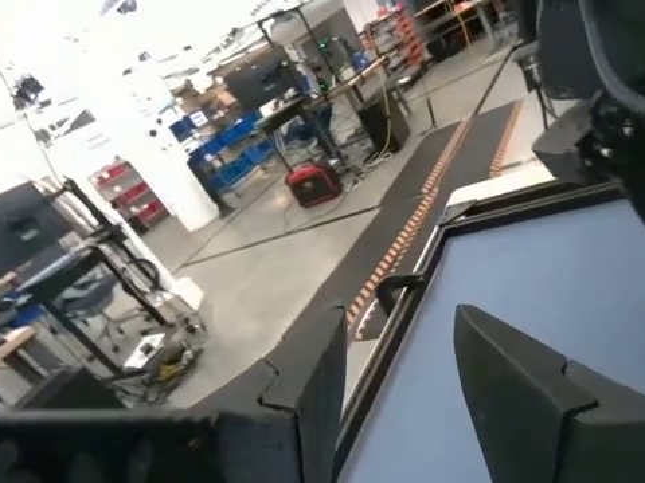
How far away from the viewer does the point at 444,415 sit? Answer: Maybe 40.8 cm.
I want to know how far the point at 182,291 is from the camera. Answer: Roughly 365.2 cm from the viewpoint.
distance from camera to the point at 241,393? Answer: The point at 241,393 sits about 6.3 cm away.
In this picture, how far from the camera is the point at 554,392? Answer: It's about 6.0 cm away.
Could you check if the point at 407,43 is closer to the camera than 860 cm? Yes or no? Answer: Yes.
